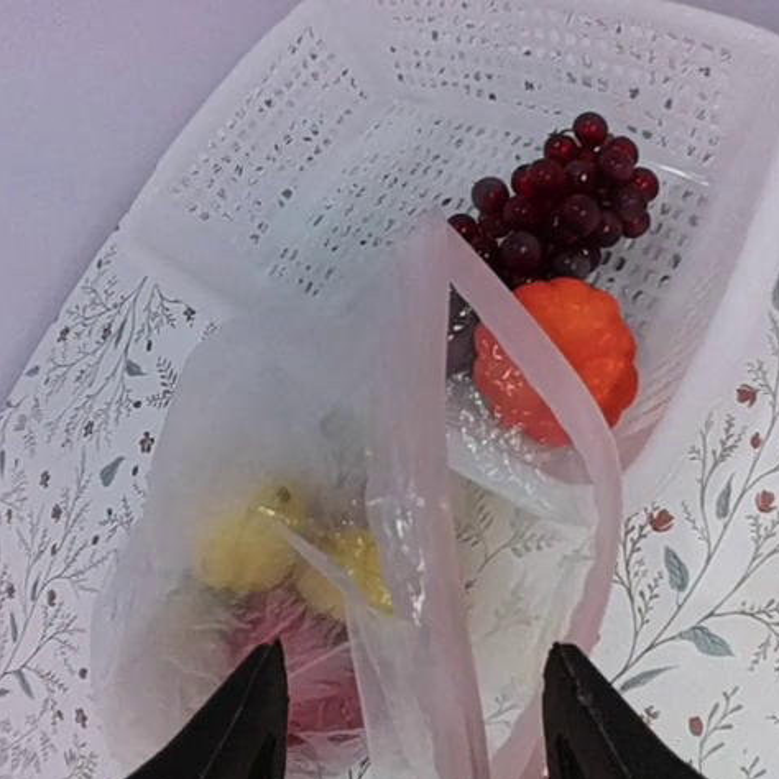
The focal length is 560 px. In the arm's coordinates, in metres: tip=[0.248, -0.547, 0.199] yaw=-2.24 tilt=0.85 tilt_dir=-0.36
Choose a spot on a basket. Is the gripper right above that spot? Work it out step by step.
Basket: pixel (365, 114)
Going straight down, the gripper lands at: (541, 613)
Gap right in the picture ≈ -0.103 m
Gap up in the picture ≈ 0.358 m
Picture right, in the arm's axes = (cos(yaw), sin(yaw)) = (cos(-2.24), sin(-2.24)) = (-0.620, -0.784)
Picture up, in the arm's axes = (-sin(yaw), cos(yaw)) = (0.784, -0.620)
Move = gap right × picture right + gap up × picture up = -0.103 × (-0.620, -0.784) + 0.358 × (0.784, -0.620) = (0.345, -0.141) m
Target = tip + move = (0.248, -0.547) + (0.345, -0.141) = (0.593, -0.688) m
Length of the move = √(0.345² + (-0.141)²) = 0.373 m
Lined up (within 0.02 m)? 0.373 ≥ 0.02, so no
